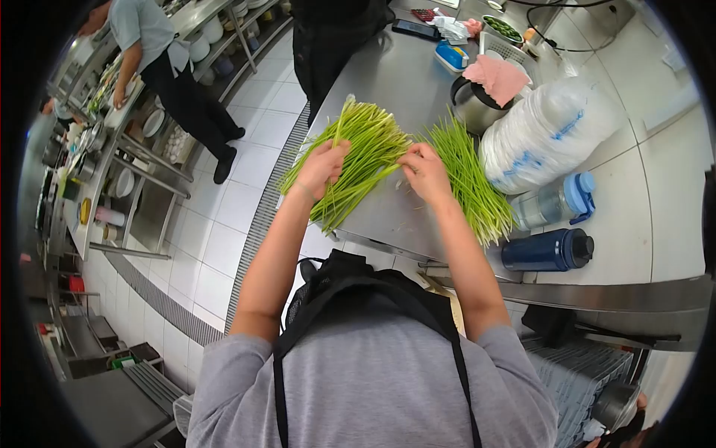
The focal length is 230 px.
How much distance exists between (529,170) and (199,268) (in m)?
1.75

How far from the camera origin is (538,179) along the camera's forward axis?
1.104 feet

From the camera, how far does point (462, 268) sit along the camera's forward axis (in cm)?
35.4

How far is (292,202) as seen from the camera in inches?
12.45

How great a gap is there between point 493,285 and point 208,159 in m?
1.90

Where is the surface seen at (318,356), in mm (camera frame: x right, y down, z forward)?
(-50, 132, 193)

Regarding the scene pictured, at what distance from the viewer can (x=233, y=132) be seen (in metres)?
1.40

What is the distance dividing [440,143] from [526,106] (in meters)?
0.24

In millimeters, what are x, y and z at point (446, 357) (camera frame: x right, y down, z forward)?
(81, 142, 201)

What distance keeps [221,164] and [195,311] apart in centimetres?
106.0

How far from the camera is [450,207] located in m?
0.37

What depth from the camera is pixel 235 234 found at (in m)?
1.30

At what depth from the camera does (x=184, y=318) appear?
119.5 centimetres

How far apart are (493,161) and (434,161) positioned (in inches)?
6.13

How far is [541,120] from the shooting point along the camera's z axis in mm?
232

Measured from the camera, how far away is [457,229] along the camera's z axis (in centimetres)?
36.4

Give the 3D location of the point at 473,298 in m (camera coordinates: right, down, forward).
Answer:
(0.167, 0.124, 0.327)
